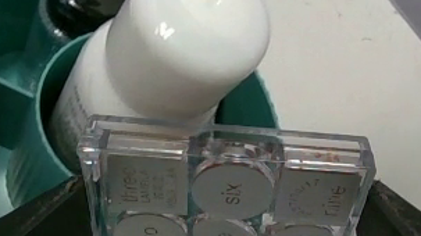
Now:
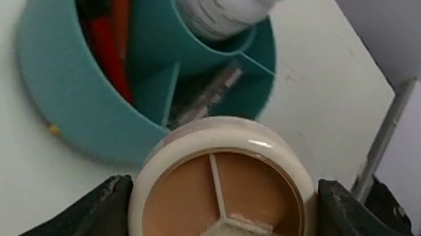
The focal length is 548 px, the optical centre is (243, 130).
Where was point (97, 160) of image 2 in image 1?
out of view
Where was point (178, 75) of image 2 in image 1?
hidden
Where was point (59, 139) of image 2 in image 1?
out of view
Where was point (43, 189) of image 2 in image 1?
out of view
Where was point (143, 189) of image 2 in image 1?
moved
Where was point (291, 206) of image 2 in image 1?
moved
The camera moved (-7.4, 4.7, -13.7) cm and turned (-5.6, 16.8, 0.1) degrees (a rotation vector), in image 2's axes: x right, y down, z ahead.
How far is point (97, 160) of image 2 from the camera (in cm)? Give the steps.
In image 1: out of view, so can't triangulate
Depth: about 36.3 cm
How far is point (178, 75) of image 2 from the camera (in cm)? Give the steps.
In image 1: hidden, so can't triangulate
Depth: about 31.6 cm
